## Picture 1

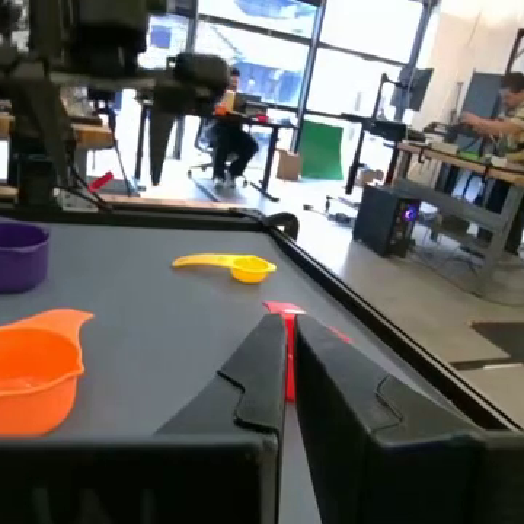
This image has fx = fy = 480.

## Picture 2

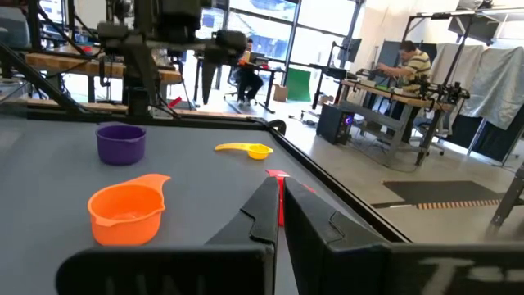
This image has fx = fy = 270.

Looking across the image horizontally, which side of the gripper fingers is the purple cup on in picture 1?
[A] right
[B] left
[B] left
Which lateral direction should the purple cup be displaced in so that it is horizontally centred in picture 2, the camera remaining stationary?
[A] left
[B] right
[B] right
